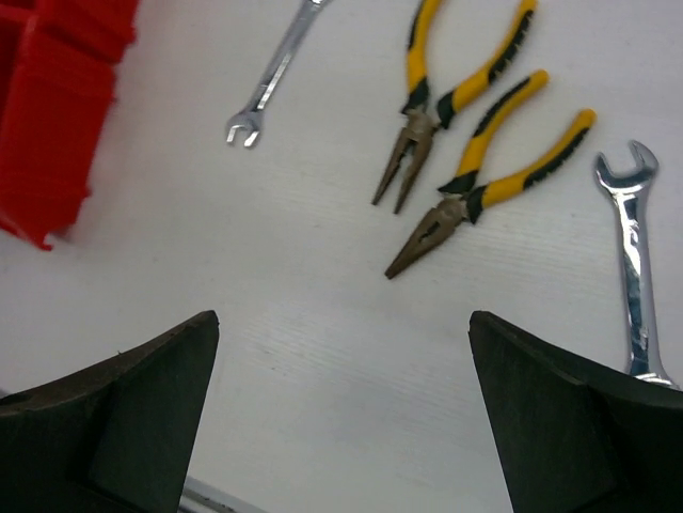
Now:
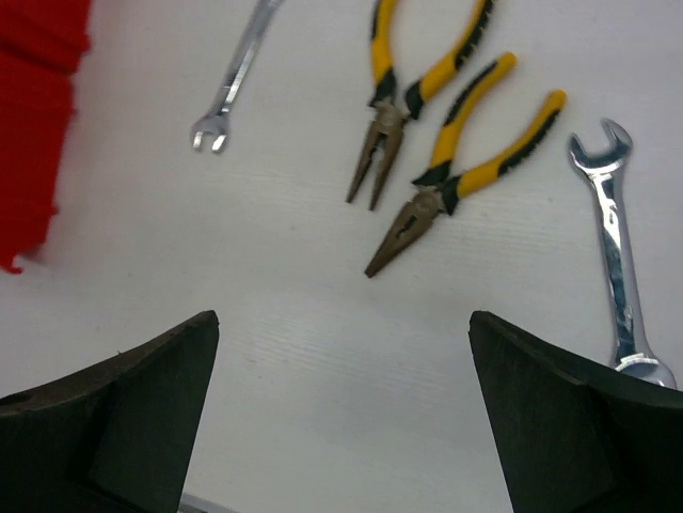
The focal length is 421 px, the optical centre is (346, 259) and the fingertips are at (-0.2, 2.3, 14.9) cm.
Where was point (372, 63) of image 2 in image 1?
[407, 72]
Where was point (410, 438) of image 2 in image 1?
[417, 439]
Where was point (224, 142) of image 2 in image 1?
[257, 138]
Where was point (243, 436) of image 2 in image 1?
[254, 426]
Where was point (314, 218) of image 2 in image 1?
[339, 218]
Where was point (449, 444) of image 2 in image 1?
[455, 447]
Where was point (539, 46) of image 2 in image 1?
[572, 66]
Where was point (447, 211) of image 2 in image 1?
[471, 220]
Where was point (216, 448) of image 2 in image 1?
[226, 436]
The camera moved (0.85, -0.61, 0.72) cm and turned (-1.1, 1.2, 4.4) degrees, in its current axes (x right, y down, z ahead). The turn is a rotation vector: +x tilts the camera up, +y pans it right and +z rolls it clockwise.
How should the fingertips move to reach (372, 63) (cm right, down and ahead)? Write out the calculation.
Same point in image 1: (407, 72)
Lens distortion: small
Corrected for the turn = (407, 72) rotated by (1.1, -1.2, -4.4) degrees = (384, 59)
Parallax in x = 384 − 372 = 12 px
Pixels from centre = 384 − 346 = 38 px
Depth = (focal length × move right − pixels from centre × move ahead) / parallax = (421 × 0.85 − 38 × 0.72) / 12 = (357.85 − 27.36) / 12 = 330.49 / 12 = 27.5 cm
Right of the camera = (x − centre x) × depth / focal length = (372 − 346) × 27.5 / 421 = 1.7 cm
Down from the camera = (y − centre y) × depth / focal length = (63 − 259) × 27.5 / 421 = -12.8 cm
Offset = (right, down, depth) − fingertips = (1.7, -12.8, 27.5) − (-0.2, 2.3, 14.9) = (1.9, -15.1, 12.6) cm
Between the fingers? no
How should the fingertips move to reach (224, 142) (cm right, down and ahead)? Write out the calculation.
Same point in image 1: (257, 138)
Lens distortion: small
Corrected for the turn = (257, 138) rotated by (1.1, -1.2, -4.4) degrees = (238, 136)
Parallax in x = 238 − 224 = 14 px
Pixels from centre = 238 − 346 = -108 px
Depth = (focal length × move right − pixels from centre × move ahead) / parallax = (421 × 0.85 − (-108) × 0.72) / 14 = (357.85 − (-77.76)) / 14 = 435.61 / 14 = 31.1 cm
Right of the camera = (x − centre x) × depth / focal length = (224 − 346) × 31.1 / 421 = -9.0 cm
Down from the camera = (y − centre y) × depth / focal length = (142 − 259) × 31.1 / 421 = -8.6 cm
Offset = (right, down, depth) − fingertips = (-9.0, -8.6, 31.1) − (-0.2, 2.3, 14.9) = (-8.8, -10.9, 16.2) cm
Between the fingers? no
